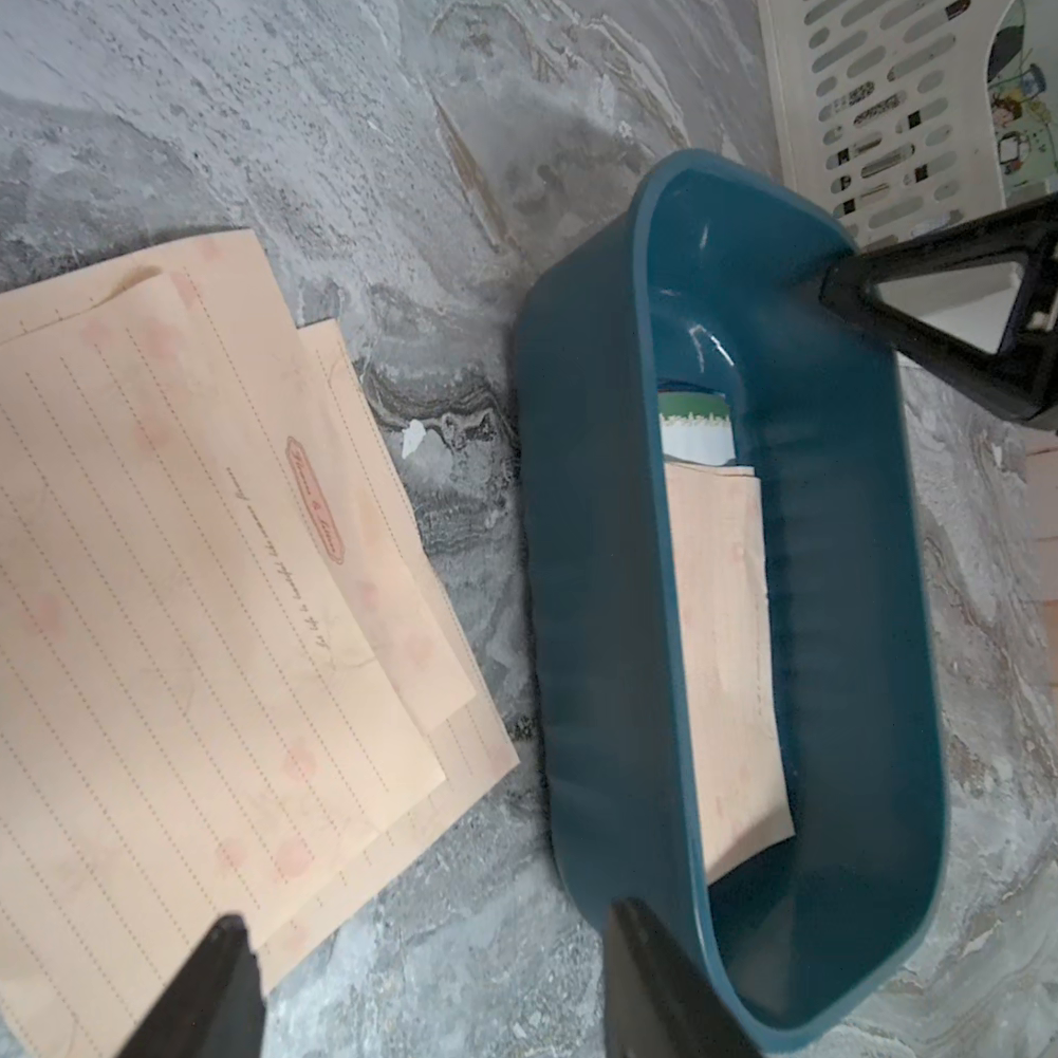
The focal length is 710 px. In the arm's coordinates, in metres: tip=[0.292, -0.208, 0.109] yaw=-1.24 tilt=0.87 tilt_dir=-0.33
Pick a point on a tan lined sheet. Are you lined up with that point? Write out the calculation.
Tan lined sheet: at (115, 734)
Where the gripper would land if lowered vertically: (201, 816)
Offset right in the image: about -0.021 m
Offset up in the image: about 0.019 m
Image right, in the arm's axes = (cos(yaw), sin(yaw)) = (cos(-1.24), sin(-1.24)) = (0.325, -0.946)
Image up, in the arm's axes = (-sin(yaw), cos(yaw)) = (0.946, 0.325)
Move = offset right * image right + offset up * image up = -0.021 * (0.325, -0.946) + 0.019 * (0.946, 0.325) = (0.011, 0.026) m
Goal = tip + move = (0.292, -0.208) + (0.011, 0.026) = (0.303, -0.182) m
Length of the move = sqrt(0.011^2 + 0.026^2) = 0.028 m
Lined up (within 0.02 m)? 0.028 >= 0.02, so no
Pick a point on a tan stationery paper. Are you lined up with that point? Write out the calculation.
Tan stationery paper: at (715, 496)
Where the gripper would land if lowered vertically: (201, 816)
Offset right in the image: about 0.193 m
Offset up in the image: about 0.096 m
Image right, in the arm's axes = (cos(yaw), sin(yaw)) = (cos(-1.24), sin(-1.24)) = (0.325, -0.946)
Image up, in the arm's axes = (-sin(yaw), cos(yaw)) = (0.946, 0.325)
Move = offset right * image right + offset up * image up = 0.193 * (0.325, -0.946) + 0.096 * (0.946, 0.325) = (0.154, -0.151) m
Goal = tip + move = (0.292, -0.208) + (0.154, -0.151) = (0.446, -0.359) m
Length of the move = sqrt(0.154^2 + (-0.151)^2) = 0.216 m
Lined up (within 0.02 m)? 0.216 >= 0.02, so no
